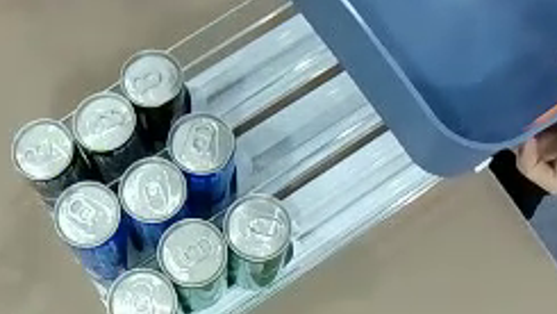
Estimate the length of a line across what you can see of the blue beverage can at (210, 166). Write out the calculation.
Real size ~ 4.4 cm
Endpoints: (178, 166), (235, 166)
Apparent size = 235 - 178 = 57 px
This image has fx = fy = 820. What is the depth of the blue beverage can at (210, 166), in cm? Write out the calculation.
Distance = focal length * real size / apparent size = 820 * 4.4 / 57 = 63.3 cm
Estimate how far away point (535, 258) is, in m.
0.747
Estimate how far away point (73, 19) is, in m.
0.817
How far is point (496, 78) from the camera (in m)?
0.536
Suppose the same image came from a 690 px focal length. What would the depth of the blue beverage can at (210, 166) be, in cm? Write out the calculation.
Distance = focal length * real size / apparent size = 690 * 4.4 / 57 = 53.3 cm
